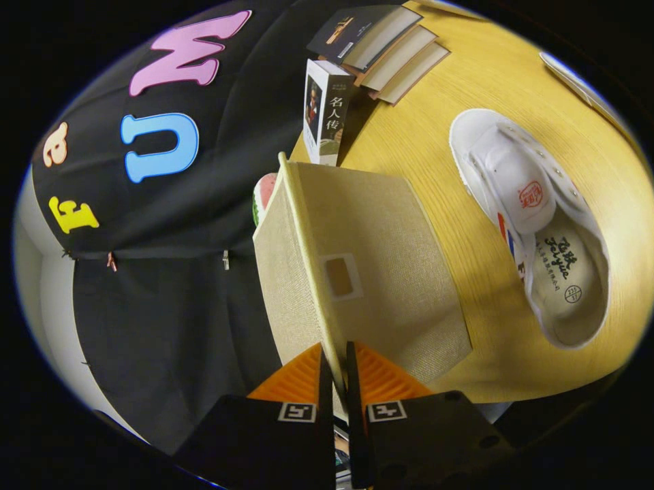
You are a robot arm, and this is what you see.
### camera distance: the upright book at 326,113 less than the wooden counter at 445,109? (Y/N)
N

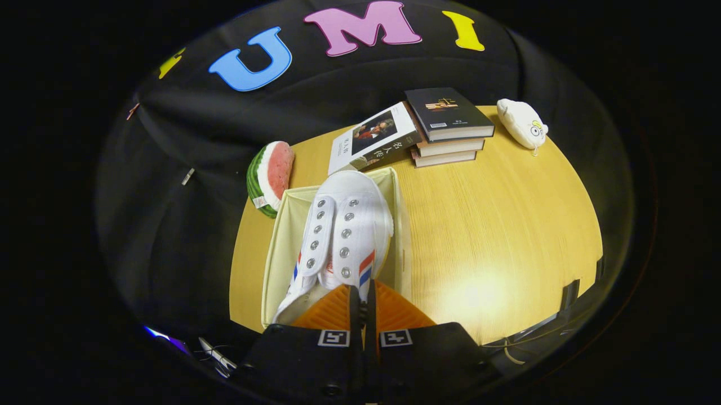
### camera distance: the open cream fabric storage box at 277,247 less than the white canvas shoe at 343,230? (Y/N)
N

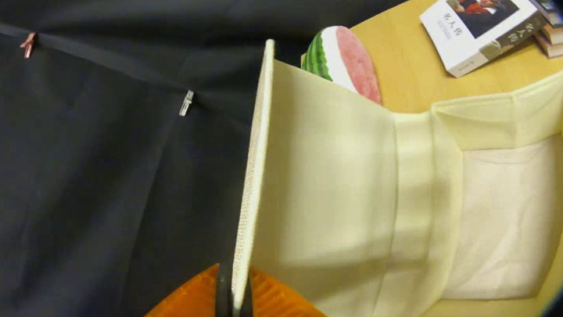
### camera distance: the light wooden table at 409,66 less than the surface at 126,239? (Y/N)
Y

